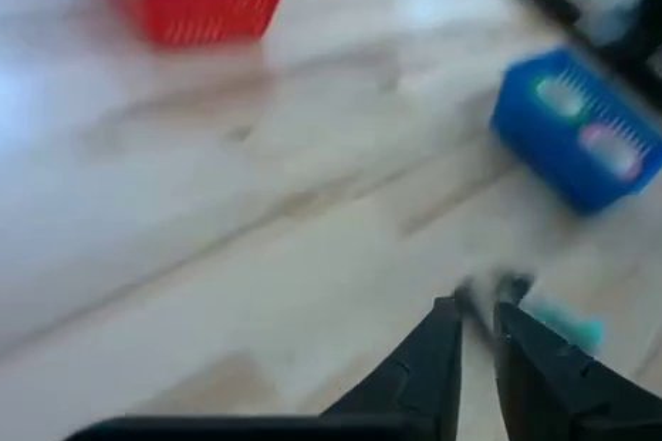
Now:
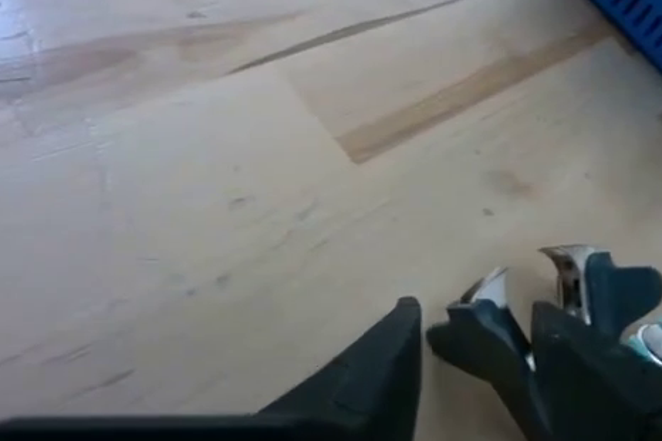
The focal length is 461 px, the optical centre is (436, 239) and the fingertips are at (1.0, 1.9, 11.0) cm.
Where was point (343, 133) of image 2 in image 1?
[400, 221]
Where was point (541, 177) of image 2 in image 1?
[492, 239]
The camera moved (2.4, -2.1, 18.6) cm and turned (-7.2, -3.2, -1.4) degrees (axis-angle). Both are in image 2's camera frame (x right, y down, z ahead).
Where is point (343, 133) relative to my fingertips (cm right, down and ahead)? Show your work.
Match in image 1: (400, 221)
Lens distortion: small
Corrected for the turn = (400, 221) rotated by (7.2, 3.2, 1.4) degrees = (427, 162)
Disparity in x = 427 - 343 = 84 px
Pixels from centre = 427 - 436 = -9 px
Depth = (focal length × move right - pixels from centre × move ahead) / disparity = (461 × 2.4 - (-9) × 18.6) / 84 = (1106.4 - (-167.4)) / 84 = 1273.8 / 84 = 15.2 cm
Right of the camera = (x - centre x) × depth / focal length = (343 - 436) × 15.2 / 461 = -3.1 cm
Down from the camera = (y - centre y) × depth / focal length = (133 - 239) × 15.2 / 461 = -3.5 cm
Offset = (right, down, depth) - fingertips = (-3.1, -3.5, 15.2) - (1.0, 1.9, 11.0) = (-4.1, -5.4, 4.2) cm
If I closed now, would that point be between the fingertips? no
